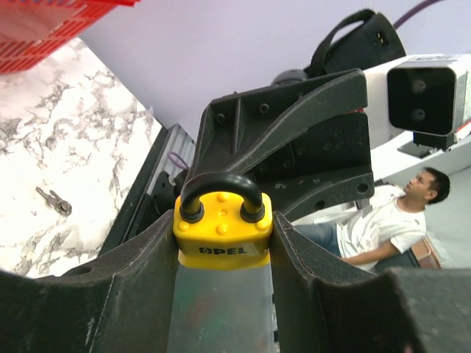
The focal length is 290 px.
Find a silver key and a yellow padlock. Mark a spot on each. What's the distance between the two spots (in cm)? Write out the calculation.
Silver key: pixel (61, 205), depth: about 42.6 cm
Yellow padlock: pixel (223, 217), depth: about 12.3 cm
Gap across the image: about 25.8 cm
Depth gap = 42.6 - 12.3 = 30.3 cm
Distance = sqrt(gap across the image^2 + depth gap^2) = sqrt(25.8^2 + 30.3^2) = 39.8 cm
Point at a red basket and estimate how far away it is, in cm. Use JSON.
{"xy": [37, 27], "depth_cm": 34.6}
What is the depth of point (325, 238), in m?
2.007
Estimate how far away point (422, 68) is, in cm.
16.3
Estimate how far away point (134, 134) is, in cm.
65.2
